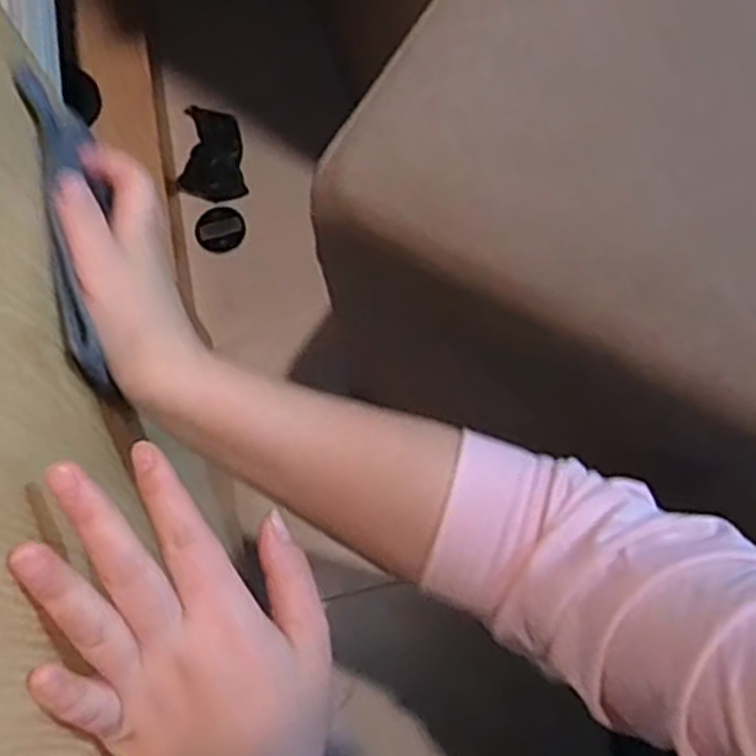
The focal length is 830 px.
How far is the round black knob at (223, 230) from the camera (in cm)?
97.5
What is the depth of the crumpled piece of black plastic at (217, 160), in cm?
100.4
